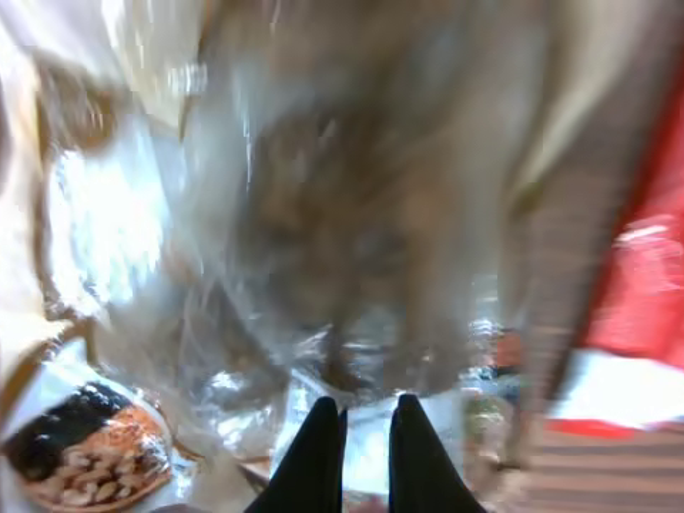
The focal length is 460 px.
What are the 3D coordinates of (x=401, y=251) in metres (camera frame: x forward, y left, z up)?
(0.123, -0.016, 0.001)

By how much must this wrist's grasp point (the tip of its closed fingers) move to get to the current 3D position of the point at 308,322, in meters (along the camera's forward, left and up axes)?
(0.037, 0.013, 0.015)

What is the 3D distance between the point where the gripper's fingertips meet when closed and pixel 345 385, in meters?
0.037

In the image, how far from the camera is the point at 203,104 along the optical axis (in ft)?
0.370

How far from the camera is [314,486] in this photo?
6.1 cm

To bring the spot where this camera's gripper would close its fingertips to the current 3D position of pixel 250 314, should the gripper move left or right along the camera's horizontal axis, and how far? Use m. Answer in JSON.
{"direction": "left", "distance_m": 0.029}

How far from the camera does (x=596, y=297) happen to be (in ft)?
0.402

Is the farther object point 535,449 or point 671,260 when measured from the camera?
point 535,449

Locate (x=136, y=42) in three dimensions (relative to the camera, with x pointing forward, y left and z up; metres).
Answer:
(0.110, 0.048, 0.050)

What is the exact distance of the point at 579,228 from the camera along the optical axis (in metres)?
0.117

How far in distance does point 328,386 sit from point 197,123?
0.258 ft

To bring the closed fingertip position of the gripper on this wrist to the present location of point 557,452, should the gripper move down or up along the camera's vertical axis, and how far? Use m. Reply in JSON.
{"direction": "down", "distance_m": 0.032}

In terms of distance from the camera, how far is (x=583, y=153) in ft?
0.354

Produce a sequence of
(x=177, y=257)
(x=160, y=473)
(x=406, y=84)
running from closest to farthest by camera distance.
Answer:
(x=406, y=84) → (x=177, y=257) → (x=160, y=473)

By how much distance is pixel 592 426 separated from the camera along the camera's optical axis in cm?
13.5

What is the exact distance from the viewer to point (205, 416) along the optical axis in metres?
0.144

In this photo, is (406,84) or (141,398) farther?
(141,398)

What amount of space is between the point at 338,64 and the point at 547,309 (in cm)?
8.6

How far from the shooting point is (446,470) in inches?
2.46

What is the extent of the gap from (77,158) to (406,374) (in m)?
0.105

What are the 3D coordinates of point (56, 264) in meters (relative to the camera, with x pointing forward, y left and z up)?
(0.135, 0.081, -0.002)

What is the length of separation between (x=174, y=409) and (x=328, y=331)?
0.187 ft

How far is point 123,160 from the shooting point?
0.396 feet

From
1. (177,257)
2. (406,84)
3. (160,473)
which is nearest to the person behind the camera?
(406,84)

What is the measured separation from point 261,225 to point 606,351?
0.328 feet

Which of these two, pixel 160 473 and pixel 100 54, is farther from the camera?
pixel 160 473

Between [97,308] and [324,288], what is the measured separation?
67 mm
